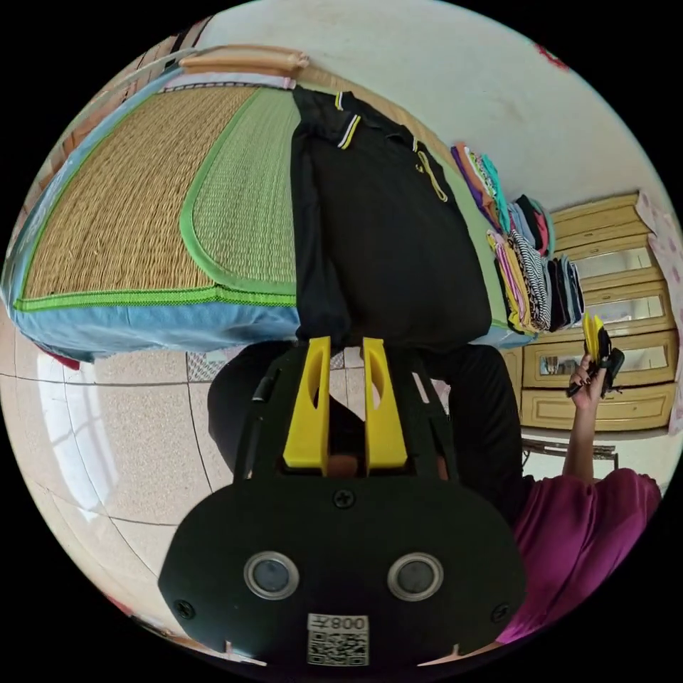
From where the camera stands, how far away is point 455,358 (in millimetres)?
636

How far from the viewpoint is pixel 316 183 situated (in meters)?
0.282

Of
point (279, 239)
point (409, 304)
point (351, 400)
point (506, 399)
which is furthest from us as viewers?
point (351, 400)

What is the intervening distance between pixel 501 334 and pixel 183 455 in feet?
5.152

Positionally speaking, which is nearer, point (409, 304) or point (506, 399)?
point (409, 304)

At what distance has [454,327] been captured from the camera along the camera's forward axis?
0.477 metres

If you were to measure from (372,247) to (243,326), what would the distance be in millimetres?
261

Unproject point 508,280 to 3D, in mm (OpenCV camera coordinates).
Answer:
(756, -301, 702)

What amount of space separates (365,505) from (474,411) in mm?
604

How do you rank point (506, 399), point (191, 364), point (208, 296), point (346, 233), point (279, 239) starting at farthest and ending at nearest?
1. point (191, 364)
2. point (506, 399)
3. point (346, 233)
4. point (279, 239)
5. point (208, 296)

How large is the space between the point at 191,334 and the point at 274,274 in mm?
153

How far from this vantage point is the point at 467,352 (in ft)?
2.033

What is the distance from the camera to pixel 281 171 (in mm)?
256

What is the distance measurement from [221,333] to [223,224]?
0.159 metres

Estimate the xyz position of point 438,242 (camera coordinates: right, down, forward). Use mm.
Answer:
(251, -276, 454)

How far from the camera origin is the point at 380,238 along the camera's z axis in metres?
0.349

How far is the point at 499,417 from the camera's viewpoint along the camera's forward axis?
43.6 cm

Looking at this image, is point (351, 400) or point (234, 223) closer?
point (234, 223)

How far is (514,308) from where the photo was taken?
2.249 feet

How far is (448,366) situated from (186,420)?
1091 mm

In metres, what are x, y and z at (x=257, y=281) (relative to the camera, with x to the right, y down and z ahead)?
(-0.107, -0.080, 0.225)

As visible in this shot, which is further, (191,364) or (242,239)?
(191,364)

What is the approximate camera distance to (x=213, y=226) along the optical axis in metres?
0.197
